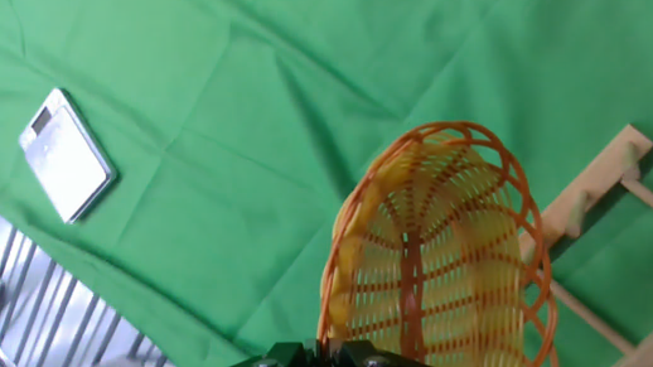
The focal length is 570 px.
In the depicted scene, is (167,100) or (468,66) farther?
(167,100)

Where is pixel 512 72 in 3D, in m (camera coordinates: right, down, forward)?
(0.139, -0.083, 0.428)

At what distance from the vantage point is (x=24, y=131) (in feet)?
2.325

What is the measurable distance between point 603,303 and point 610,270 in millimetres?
27

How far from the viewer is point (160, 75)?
59.0 cm

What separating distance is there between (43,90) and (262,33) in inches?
12.48

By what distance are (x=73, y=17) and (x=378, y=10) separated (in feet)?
1.185

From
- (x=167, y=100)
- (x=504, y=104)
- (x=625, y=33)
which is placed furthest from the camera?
(x=167, y=100)

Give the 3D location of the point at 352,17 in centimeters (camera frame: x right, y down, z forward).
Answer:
(2.2, -13.9, 48.0)

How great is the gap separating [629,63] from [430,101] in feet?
0.469

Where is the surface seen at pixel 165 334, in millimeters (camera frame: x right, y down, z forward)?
(-184, 173, 652)

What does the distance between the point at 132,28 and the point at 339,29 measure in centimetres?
23.9

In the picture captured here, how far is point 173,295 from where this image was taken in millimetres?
642

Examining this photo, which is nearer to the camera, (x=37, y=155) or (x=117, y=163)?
(x=117, y=163)

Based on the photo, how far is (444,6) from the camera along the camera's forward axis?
0.444 meters

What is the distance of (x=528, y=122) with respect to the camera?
429 mm

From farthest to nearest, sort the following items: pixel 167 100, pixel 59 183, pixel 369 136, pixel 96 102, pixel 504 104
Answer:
1. pixel 59 183
2. pixel 96 102
3. pixel 167 100
4. pixel 369 136
5. pixel 504 104

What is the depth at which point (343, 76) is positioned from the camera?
1.621 ft

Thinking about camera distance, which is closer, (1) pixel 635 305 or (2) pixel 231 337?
(1) pixel 635 305

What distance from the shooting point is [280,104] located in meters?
0.529

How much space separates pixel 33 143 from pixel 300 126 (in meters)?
0.379

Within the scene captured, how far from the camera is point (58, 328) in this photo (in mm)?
757

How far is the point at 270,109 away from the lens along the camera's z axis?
536mm
